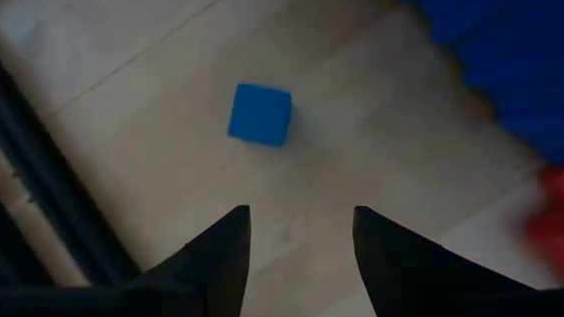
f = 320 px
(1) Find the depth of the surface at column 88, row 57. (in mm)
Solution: About 197 millimeters from the camera.
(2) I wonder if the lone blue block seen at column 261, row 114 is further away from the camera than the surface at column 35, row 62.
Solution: no
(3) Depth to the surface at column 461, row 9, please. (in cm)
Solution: Its depth is about 15.1 centimeters.
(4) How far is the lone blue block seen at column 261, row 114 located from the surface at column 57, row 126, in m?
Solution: Looks like 0.135 meters.
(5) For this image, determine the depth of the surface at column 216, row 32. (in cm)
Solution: About 19.3 centimeters from the camera.
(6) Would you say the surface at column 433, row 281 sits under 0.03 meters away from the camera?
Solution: no
